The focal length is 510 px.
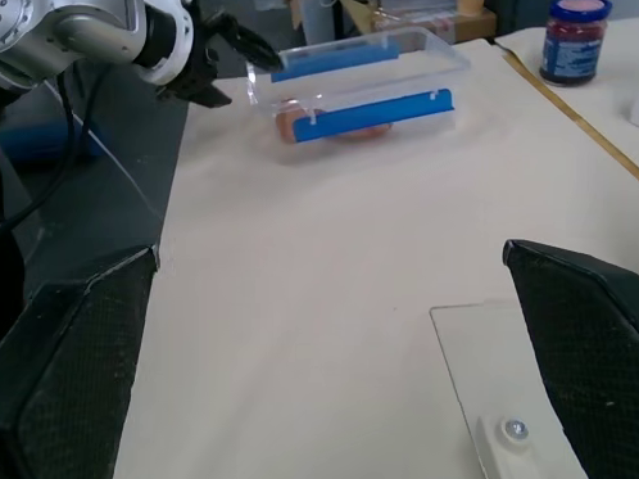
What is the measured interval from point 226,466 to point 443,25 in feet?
2.624

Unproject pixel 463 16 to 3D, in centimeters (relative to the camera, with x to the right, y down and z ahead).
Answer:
(24.8, -38.5, 85.8)

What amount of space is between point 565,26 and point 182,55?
0.382 metres

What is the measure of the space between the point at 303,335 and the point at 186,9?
0.941 ft

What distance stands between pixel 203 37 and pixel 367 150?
0.610ft

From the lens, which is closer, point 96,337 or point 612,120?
point 96,337

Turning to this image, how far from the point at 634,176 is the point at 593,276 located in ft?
1.374

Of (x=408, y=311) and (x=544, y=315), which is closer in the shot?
(x=544, y=315)

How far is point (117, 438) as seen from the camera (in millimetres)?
80

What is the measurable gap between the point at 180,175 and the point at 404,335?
29.9cm

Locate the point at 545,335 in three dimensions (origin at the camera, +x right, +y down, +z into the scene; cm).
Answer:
(3.9, 1.7, 8.9)

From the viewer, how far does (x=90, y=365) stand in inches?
2.73

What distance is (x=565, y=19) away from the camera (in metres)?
0.506

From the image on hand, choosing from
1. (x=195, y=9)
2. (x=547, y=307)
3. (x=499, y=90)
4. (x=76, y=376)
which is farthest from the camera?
(x=499, y=90)

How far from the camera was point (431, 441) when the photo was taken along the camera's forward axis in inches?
10.58

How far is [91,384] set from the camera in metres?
0.070

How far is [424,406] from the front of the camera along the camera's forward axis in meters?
0.285

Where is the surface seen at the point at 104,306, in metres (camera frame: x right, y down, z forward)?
(-0.032, 0.010, 0.075)

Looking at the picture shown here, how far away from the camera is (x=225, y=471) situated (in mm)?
270

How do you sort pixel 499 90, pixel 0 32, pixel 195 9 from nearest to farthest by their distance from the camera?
pixel 0 32 < pixel 195 9 < pixel 499 90

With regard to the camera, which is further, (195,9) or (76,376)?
(195,9)

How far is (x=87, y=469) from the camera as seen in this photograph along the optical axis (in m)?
0.068

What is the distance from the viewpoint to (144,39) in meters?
0.375
